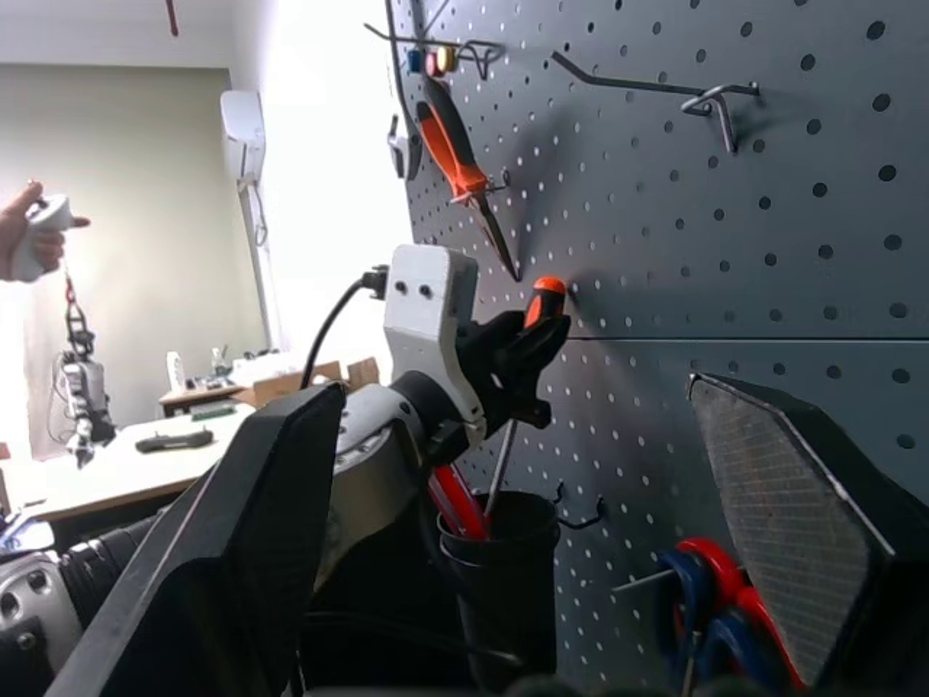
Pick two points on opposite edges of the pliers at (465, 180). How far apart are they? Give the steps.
Actual size ≈ 13.8 cm
Edge pixels: (424, 87), (502, 264)
Size in pixels = √((502 − 424)² + (264 − 87)²) = 193 px
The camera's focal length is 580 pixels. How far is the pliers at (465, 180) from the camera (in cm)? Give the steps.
Distance = focal length × actual size ÷ size in pixels = 580 × 13.8 ÷ 193 = 41.5 cm
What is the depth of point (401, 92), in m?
0.536
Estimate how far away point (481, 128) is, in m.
0.441
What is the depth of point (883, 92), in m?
0.185
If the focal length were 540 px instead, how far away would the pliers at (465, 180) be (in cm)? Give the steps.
Distance = focal length × actual size ÷ size in pixels = 540 × 13.8 ÷ 193 = 38.6 cm
